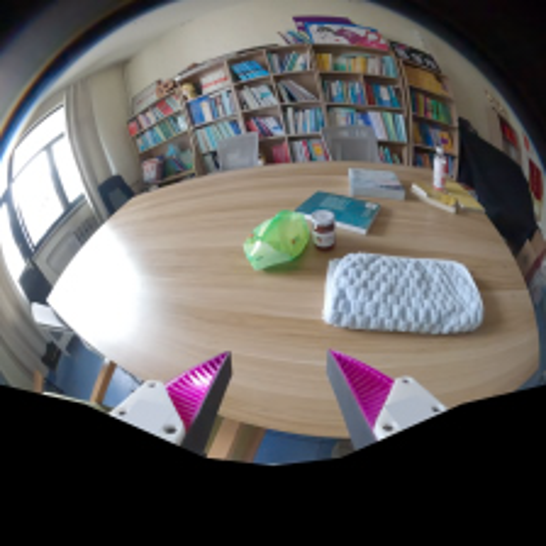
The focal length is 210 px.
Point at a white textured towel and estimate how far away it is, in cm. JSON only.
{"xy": [361, 291], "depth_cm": 36.7}
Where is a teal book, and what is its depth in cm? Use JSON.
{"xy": [354, 215], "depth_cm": 58.9}
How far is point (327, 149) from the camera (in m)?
1.292
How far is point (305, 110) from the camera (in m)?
1.539
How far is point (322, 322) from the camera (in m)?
0.389
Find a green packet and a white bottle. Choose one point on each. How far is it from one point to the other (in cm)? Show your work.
Green packet: pixel (286, 235), depth ≈ 52.3 cm
White bottle: pixel (439, 176), depth ≈ 59.8 cm
Offset in the image plane ≈ 72.3 cm
Depth offset = 59.8 - 52.3 = 7.5 cm
Straight-line distance = √(offset in the image plane² + depth offset²) = √(72.3² + 7.5²) = 72.7 cm
